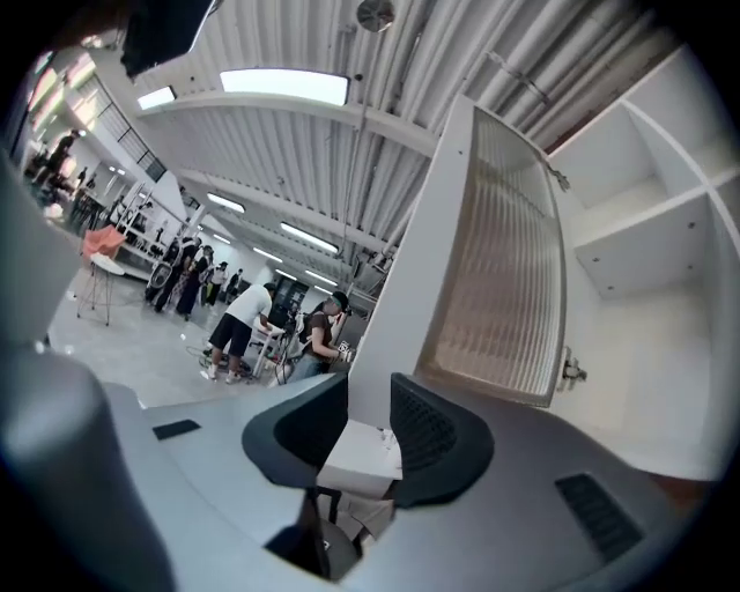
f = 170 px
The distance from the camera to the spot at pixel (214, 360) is 1.7 m.
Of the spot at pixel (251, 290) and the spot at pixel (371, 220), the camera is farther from the spot at pixel (371, 220).
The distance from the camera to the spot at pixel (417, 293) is 0.1 m.
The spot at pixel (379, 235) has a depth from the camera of 2.9 m.
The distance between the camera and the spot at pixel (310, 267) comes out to 3.8 m.
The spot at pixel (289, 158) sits 1.9 m from the camera.
